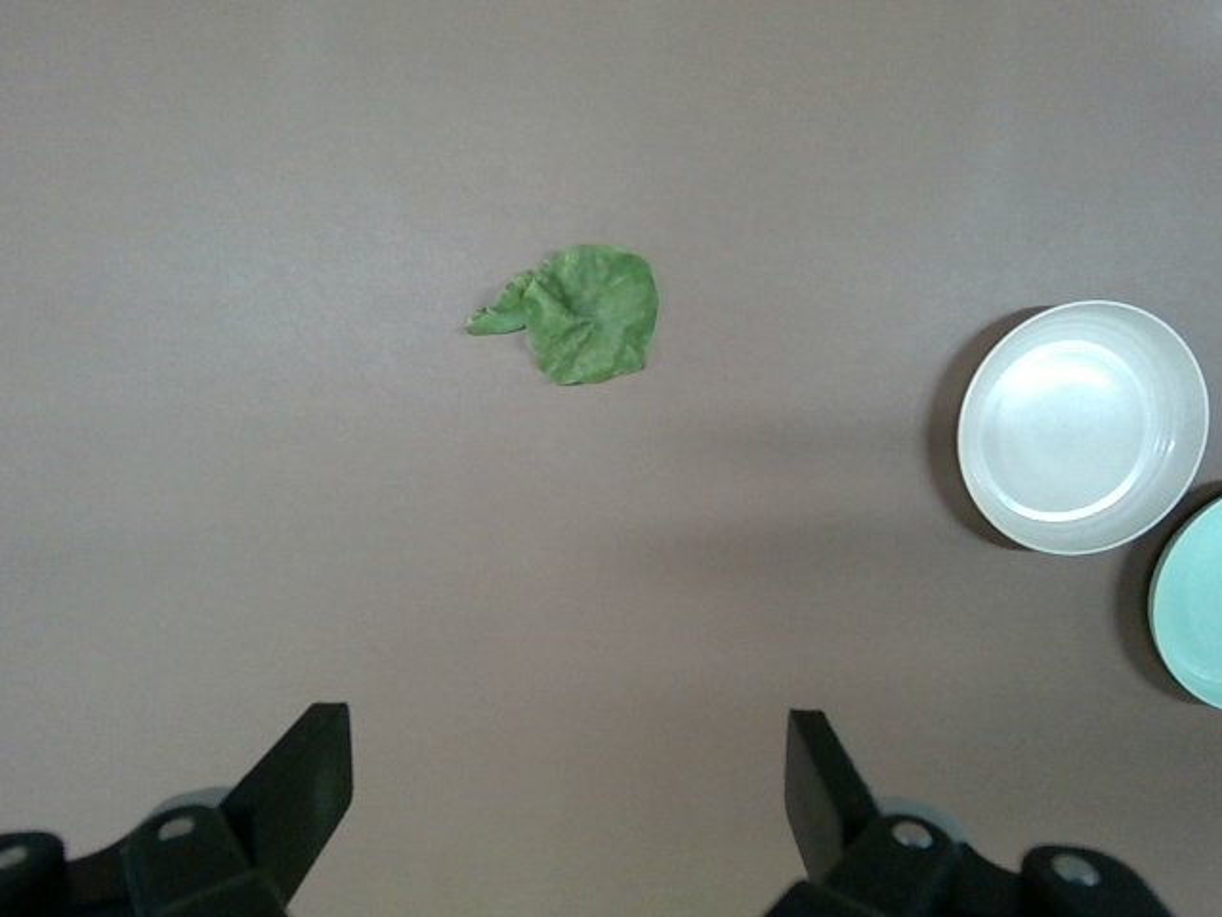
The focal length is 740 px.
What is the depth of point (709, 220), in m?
0.562
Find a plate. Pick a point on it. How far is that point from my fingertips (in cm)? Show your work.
Where the fingertips would meet: at (570, 746), depth ≈ 16.4 cm
Plate: at (1083, 419), depth ≈ 58.3 cm
Ahead = object depth − fingertip depth = 58.3 − 16.4 = 41.9 cm
Right of the fingertips ≈ 38.1 cm
Down from the fingertips ≈ -10.0 cm
Distance = √(ahead² + right² + down²) = √(41.9² + 38.1² + (-10.0)²) = 57.5 cm
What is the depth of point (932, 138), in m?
0.558
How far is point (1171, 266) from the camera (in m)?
0.577
